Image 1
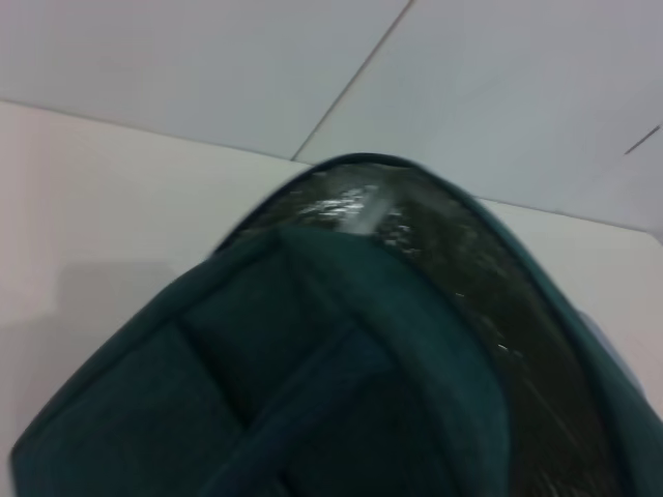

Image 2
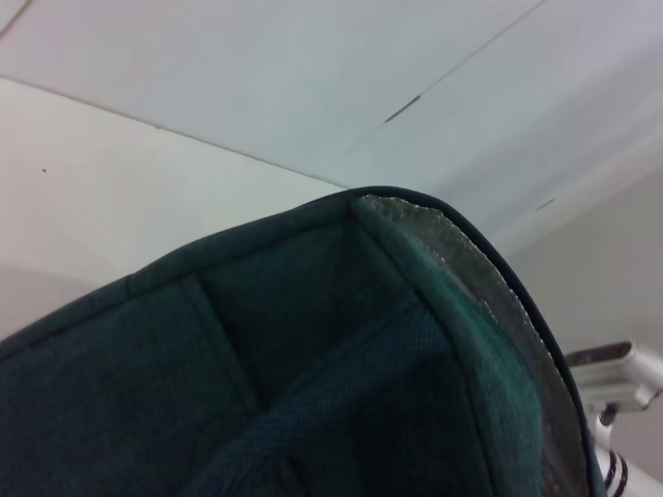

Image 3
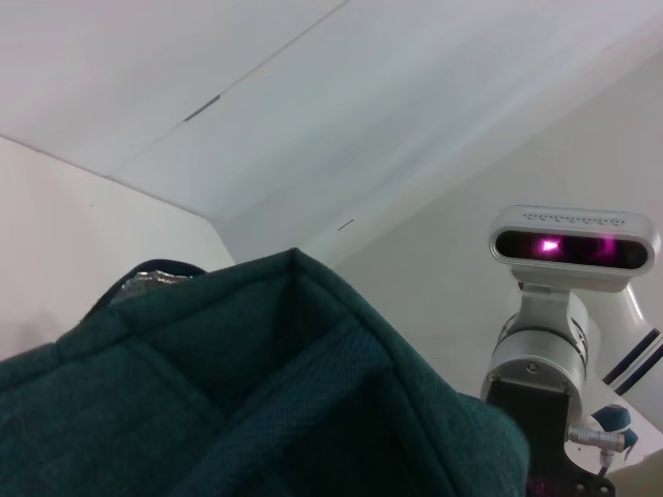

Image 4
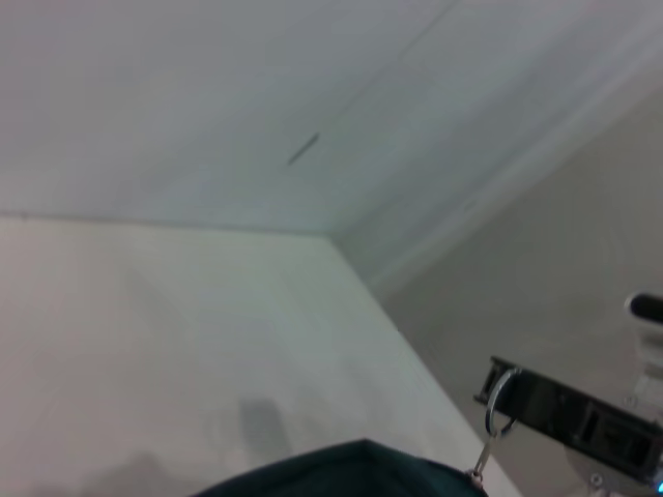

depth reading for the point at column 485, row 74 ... 0.68 meters
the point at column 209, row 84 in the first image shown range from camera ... 0.43 meters
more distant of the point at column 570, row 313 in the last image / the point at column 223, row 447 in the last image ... the point at column 570, row 313 in the last image
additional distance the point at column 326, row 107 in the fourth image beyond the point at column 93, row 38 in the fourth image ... 0.21 meters
